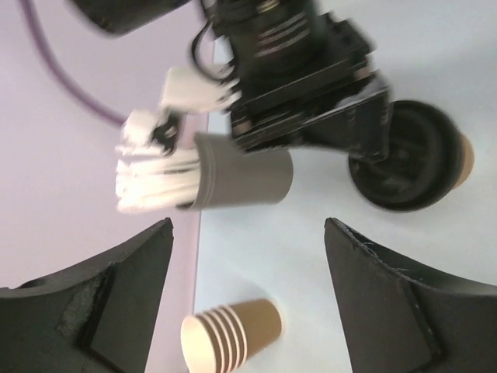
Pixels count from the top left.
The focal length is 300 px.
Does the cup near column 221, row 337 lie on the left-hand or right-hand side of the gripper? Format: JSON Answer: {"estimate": "left"}
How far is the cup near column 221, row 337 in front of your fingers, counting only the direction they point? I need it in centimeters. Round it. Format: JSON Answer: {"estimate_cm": 2}
